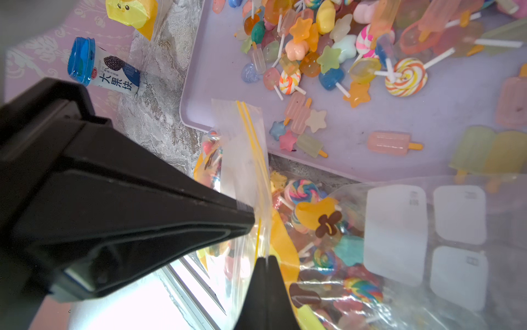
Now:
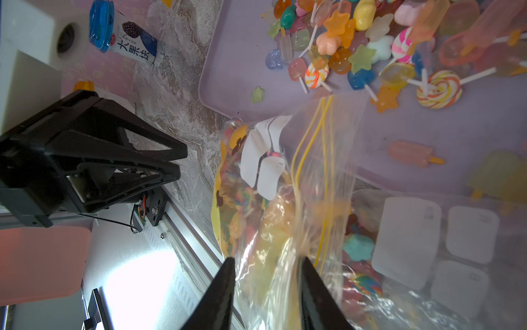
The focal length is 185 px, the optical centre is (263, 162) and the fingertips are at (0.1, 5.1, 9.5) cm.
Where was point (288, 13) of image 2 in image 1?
[258, 28]
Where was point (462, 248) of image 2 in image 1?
[453, 231]
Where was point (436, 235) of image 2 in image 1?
[424, 222]
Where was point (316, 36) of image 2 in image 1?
[285, 45]
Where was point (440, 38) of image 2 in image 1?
[398, 30]
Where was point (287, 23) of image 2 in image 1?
[258, 37]
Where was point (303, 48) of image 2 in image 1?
[275, 59]
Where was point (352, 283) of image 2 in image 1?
[348, 291]
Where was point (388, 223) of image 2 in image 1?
[374, 216]
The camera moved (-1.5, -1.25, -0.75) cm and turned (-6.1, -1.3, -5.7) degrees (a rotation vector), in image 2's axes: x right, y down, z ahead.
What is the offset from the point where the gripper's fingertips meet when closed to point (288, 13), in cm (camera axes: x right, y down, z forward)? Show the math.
Match in image 1: (258, 28)
Lens distortion: small
Corrected for the turn = (258, 28) rotated by (6.1, 1.3, 5.7) degrees = (278, -4)
Parallax in y = -4 - 13 = -17 px
Pixels from centre = -4 - 162 = -166 px
Depth = (focal length × move down - pixels from centre × move ahead) / parallax = (185 × (-1.25) - (-166) × (-0.75)) / (-17) = (-231.25 - 124.5) / (-17) = -355.75 / (-17) = 20.9 cm
Right of the camera ≈ 2.9 cm
Down from the camera ≈ -15.6 cm
Offset = (right, down, depth) - fingertips = (2.9, -15.6, 20.9) - (0.1, 5.1, 9.5) = (2.8, -20.7, 11.4) cm
Between the fingers? no
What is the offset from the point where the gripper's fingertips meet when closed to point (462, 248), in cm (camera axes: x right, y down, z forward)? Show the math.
Match in image 1: (453, 231)
Lens distortion: small
Corrected for the turn = (453, 231) rotated by (6.1, 1.3, 5.7) degrees = (447, 229)
Parallax in y = 229 - 248 = -19 px
Pixels from centre = 229 - 162 = 67 px
Depth = (focal length × move down - pixels from centre × move ahead) / parallax = (185 × (-1.25) - 67 × (-0.75)) / (-19) = (-231.25 - (-50.25)) / (-19) = -181 / (-19) = 9.5 cm
Right of the camera ≈ 10.3 cm
Down from the camera ≈ 4.2 cm
Offset = (right, down, depth) - fingertips = (10.3, 4.2, 9.5) - (0.1, 5.1, 9.5) = (10.2, -0.9, 0.0) cm
Between the fingers? no
